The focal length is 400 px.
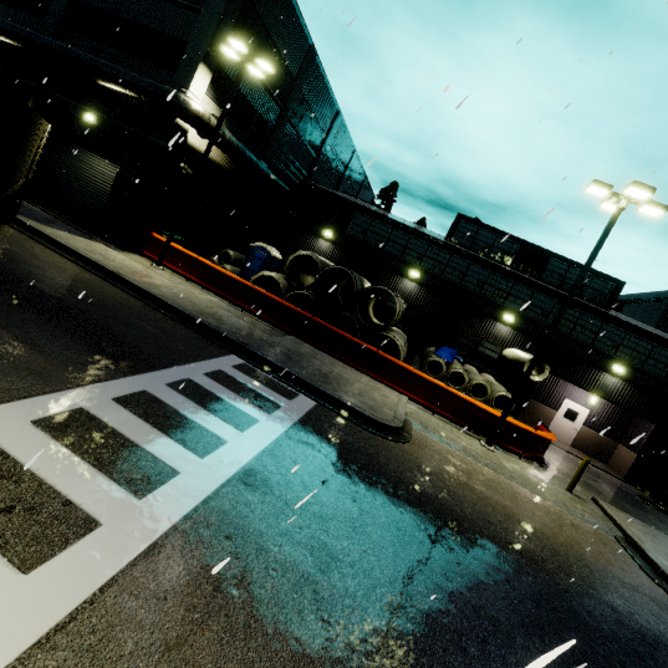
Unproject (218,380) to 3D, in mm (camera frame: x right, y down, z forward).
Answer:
(-2726, 1054, 9364)

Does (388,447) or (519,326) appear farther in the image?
(519,326)

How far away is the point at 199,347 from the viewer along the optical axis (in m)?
10.8

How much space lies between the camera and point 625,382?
72.9ft

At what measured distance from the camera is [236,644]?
3826 millimetres

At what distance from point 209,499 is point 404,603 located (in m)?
2.90

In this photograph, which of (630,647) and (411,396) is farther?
(411,396)

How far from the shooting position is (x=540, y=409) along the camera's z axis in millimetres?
25088

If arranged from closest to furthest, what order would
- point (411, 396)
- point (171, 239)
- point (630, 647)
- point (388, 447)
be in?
1. point (630, 647)
2. point (388, 447)
3. point (411, 396)
4. point (171, 239)

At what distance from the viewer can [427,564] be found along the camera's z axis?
21.3 ft

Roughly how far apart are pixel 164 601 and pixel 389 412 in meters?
9.45

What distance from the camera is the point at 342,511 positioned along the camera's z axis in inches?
265

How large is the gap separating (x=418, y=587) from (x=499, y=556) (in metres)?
2.86

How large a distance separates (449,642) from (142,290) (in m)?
11.9

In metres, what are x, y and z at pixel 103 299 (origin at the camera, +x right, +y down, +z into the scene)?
(-6.38, -0.99, 10.84)

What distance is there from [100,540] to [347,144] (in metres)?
38.5

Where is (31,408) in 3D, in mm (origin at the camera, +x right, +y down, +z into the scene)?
(-4133, 1005, 5406)

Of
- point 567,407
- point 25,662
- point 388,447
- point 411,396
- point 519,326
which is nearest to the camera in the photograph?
point 25,662

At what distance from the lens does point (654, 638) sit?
25.6ft

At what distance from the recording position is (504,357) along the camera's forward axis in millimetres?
22723

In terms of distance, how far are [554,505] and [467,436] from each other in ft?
11.4

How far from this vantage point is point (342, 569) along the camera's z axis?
215 inches

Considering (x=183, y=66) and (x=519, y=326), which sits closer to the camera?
(x=183, y=66)
